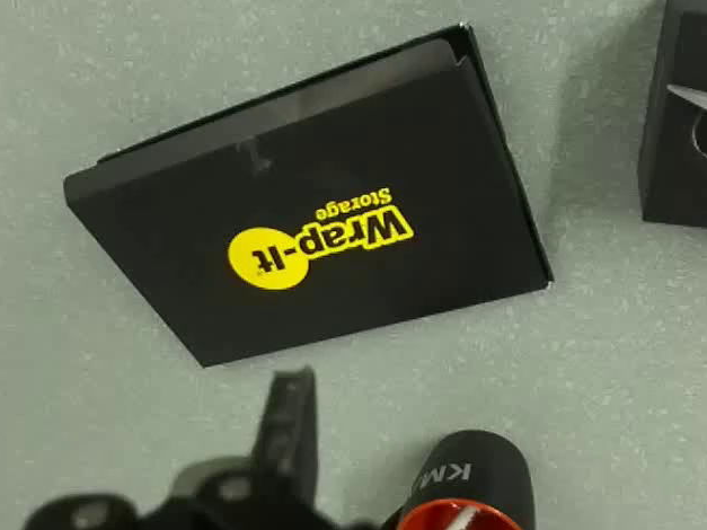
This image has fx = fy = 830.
<question>closer one? the point at (45, 314) / the point at (477, 178)</question>
<answer>The point at (477, 178) is closer.</answer>
<question>Looking at this photo, what's the depth of the point at (226, 38)? (Unit: mm) A rough figure will do.</question>
<answer>About 507 millimetres from the camera.</answer>
<question>Estimate the distance from the camera to the point at (593, 379). (Unit: mm) A rough figure will do.</question>
<answer>Approximately 539 millimetres.</answer>
<question>From the camera, how far is the point at (424, 424)? (Unit: mm) A rough figure will do.</question>
<answer>I'd estimate 591 millimetres.</answer>
